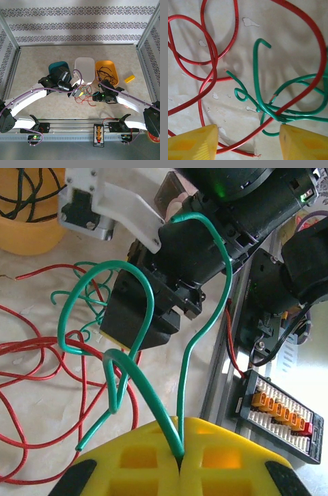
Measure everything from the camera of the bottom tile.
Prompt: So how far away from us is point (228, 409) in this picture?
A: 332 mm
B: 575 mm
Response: A

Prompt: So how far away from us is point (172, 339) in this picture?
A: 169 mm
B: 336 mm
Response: B

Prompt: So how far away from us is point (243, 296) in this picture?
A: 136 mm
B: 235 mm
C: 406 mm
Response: C

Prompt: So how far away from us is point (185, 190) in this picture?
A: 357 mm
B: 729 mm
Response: A

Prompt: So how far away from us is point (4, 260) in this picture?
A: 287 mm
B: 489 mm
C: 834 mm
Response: A

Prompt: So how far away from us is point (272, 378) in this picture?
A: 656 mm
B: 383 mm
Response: B

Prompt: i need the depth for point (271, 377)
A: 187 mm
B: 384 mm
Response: B

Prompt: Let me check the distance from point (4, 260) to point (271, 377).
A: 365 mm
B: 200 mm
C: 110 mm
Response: A

